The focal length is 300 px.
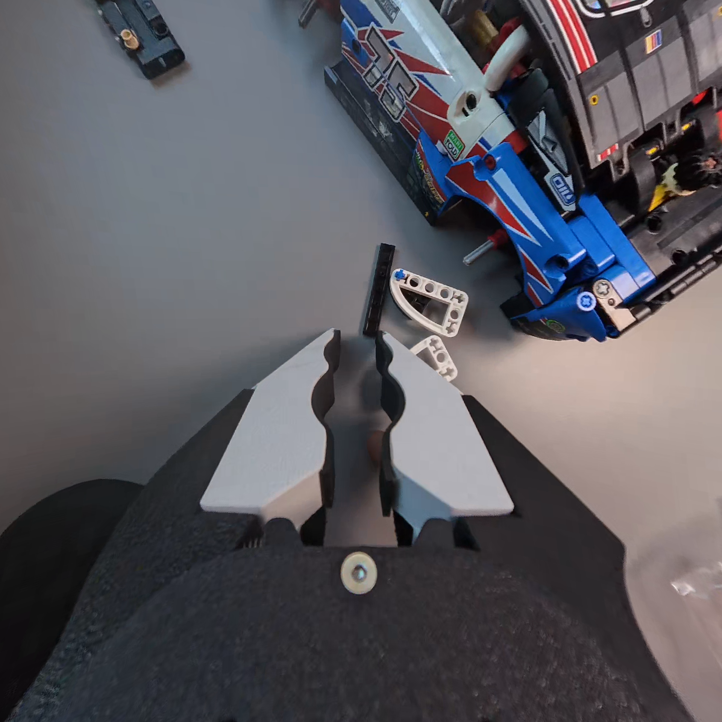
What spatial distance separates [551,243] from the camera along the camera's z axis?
115mm

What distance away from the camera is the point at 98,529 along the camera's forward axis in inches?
5.04

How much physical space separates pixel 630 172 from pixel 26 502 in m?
0.292

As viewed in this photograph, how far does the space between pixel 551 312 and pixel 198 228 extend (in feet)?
0.566

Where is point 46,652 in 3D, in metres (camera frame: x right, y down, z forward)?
(-0.128, 0.118, 0.123)

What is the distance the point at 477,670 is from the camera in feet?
0.132

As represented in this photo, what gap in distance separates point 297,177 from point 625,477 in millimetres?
233

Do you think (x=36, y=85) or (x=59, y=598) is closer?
(x=59, y=598)

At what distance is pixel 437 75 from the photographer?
12.0 centimetres

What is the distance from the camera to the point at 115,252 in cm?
15.3

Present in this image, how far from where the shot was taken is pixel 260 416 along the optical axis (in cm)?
8.5

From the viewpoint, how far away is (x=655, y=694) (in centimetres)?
4.1

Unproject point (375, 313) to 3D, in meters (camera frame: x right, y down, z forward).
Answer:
(0.007, -0.024, 0.156)

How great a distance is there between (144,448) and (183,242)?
0.105 m

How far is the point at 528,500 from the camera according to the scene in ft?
0.212

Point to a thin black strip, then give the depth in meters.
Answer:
(378, 289), 0.157 meters

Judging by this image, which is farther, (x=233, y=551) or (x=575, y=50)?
(x=575, y=50)

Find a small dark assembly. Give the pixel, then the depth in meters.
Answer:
(144, 35), 0.156 meters

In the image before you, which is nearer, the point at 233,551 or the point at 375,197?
the point at 233,551
